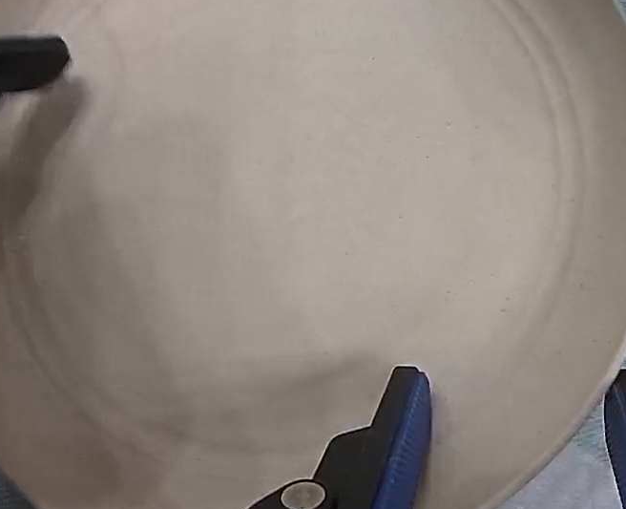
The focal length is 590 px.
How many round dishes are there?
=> There is one round dish.
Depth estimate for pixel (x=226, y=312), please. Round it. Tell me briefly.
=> That's 15 centimetres.
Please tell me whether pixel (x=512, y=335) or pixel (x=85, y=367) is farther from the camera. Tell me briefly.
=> Pixel (x=85, y=367) is further.
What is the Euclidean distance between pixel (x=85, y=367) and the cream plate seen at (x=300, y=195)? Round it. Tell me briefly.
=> Roughly 8 centimetres.
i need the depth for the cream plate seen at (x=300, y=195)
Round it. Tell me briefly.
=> Somewhere near 15 centimetres.
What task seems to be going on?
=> The gripper seems to be positioned over a round, empty dish, perhaps to pick it up or place something in it.
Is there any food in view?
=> No, none is visible.
